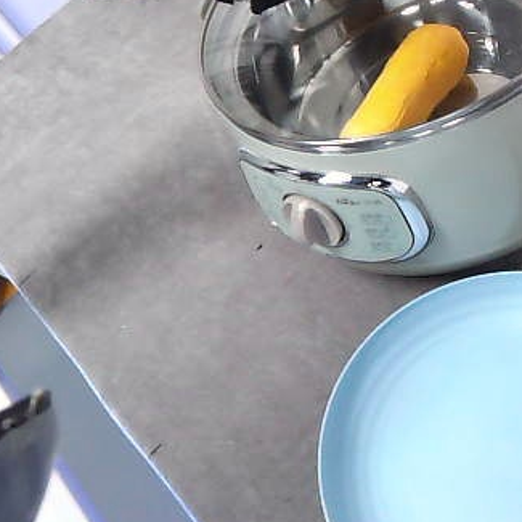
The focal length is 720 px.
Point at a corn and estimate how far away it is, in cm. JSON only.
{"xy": [408, 79], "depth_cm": 44.9}
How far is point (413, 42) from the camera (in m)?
0.46
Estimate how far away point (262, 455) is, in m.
0.43
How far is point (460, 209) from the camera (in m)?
0.38
